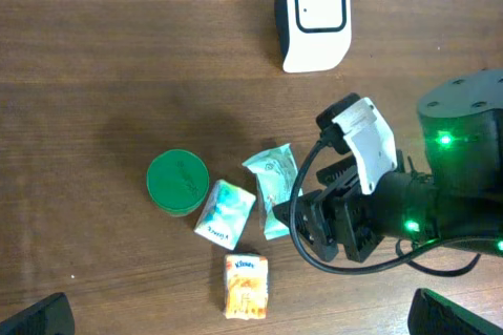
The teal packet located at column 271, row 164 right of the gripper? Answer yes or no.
yes
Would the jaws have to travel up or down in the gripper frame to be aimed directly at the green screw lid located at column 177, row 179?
down
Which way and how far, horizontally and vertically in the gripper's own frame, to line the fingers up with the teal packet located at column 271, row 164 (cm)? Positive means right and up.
[3.3, -8.5]
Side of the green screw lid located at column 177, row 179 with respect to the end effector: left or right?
left
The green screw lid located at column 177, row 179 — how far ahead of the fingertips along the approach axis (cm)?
25.9
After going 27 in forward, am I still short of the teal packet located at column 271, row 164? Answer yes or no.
no
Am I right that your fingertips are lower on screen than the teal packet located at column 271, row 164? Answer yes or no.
yes
